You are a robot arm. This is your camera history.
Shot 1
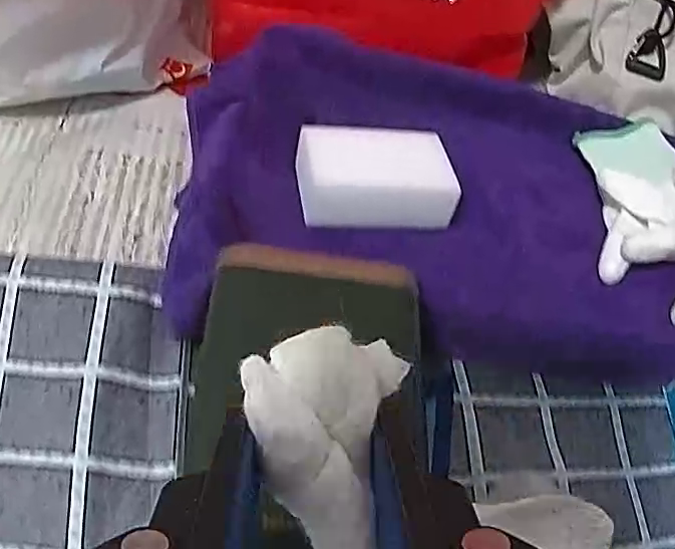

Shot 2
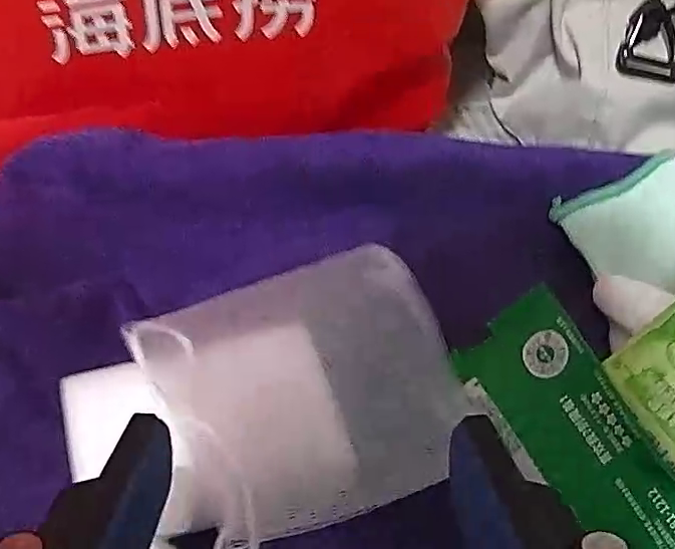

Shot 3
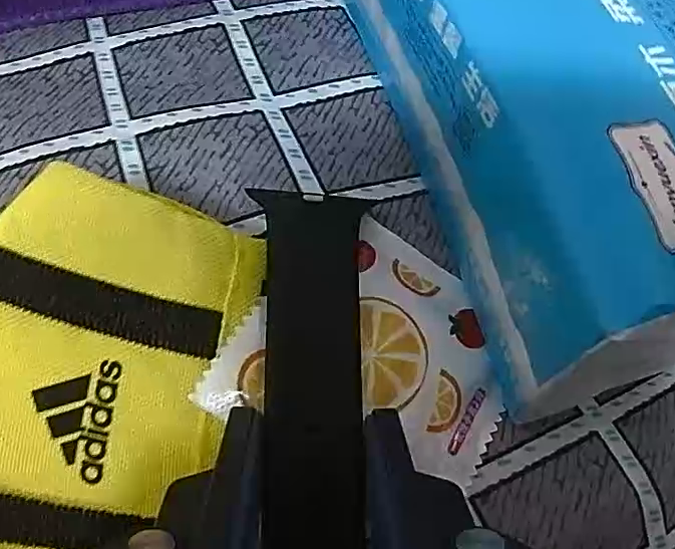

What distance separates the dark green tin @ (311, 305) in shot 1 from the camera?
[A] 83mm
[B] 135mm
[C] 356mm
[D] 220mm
D
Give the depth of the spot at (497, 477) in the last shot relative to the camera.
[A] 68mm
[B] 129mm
B
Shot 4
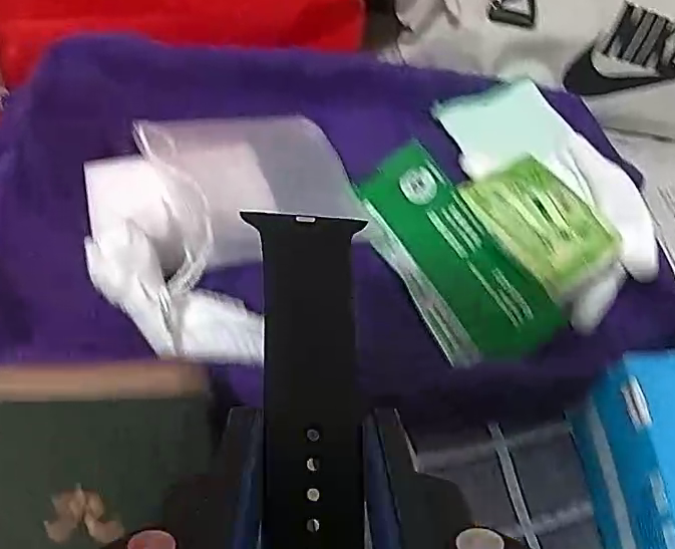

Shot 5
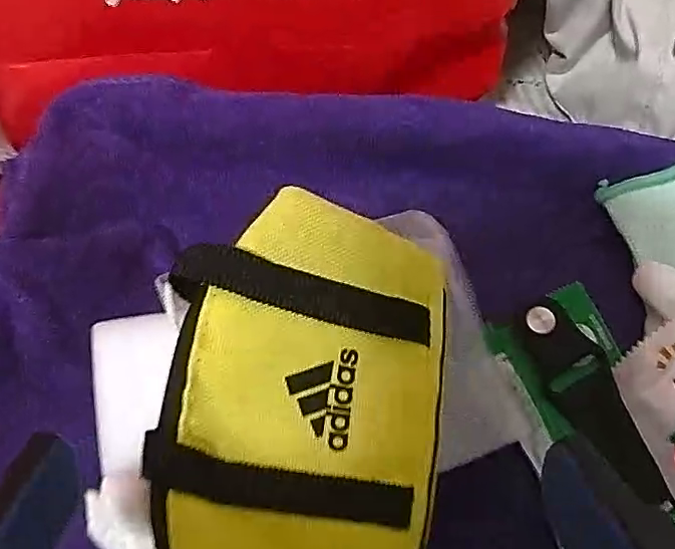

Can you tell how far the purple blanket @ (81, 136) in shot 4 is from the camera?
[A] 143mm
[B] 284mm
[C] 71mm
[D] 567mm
B
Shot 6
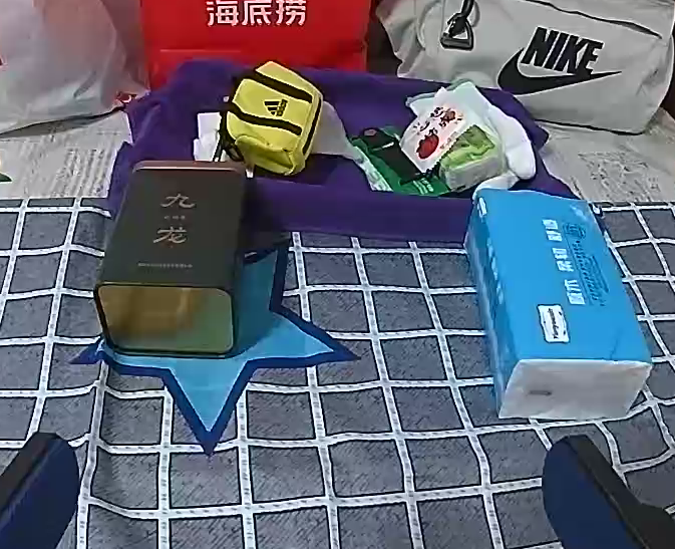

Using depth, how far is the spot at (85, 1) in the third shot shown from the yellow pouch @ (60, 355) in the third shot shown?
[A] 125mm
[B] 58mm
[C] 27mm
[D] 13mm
A
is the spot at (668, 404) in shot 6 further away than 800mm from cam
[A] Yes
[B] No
B
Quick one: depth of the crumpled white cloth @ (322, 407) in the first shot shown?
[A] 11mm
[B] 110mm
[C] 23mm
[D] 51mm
B
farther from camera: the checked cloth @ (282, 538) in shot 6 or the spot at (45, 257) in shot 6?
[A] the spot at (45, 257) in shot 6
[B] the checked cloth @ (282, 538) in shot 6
A
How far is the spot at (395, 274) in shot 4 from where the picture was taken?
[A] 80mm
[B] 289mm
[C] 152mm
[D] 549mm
B
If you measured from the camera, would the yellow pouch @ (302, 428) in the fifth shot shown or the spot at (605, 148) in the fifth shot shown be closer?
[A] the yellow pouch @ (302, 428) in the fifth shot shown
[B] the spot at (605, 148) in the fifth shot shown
A
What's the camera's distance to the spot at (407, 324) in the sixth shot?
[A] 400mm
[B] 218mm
A
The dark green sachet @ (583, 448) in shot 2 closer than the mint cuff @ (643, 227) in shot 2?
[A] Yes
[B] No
A
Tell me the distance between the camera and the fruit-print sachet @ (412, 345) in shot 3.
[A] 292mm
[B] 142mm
B
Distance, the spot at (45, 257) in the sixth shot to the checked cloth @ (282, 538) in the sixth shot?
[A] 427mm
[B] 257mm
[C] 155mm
B
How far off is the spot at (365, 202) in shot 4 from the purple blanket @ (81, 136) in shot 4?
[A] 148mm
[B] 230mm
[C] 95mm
A
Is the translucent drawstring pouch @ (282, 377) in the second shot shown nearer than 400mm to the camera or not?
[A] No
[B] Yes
B
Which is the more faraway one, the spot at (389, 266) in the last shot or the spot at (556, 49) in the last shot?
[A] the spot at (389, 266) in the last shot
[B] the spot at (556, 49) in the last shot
B
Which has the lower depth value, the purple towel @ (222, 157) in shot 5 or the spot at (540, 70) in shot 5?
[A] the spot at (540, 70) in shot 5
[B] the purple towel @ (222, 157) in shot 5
B
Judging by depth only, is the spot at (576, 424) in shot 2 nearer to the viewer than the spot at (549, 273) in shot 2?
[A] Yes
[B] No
A
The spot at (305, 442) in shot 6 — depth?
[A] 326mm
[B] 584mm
A
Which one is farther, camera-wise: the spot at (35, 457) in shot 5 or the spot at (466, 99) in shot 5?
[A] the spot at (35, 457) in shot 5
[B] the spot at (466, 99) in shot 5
B
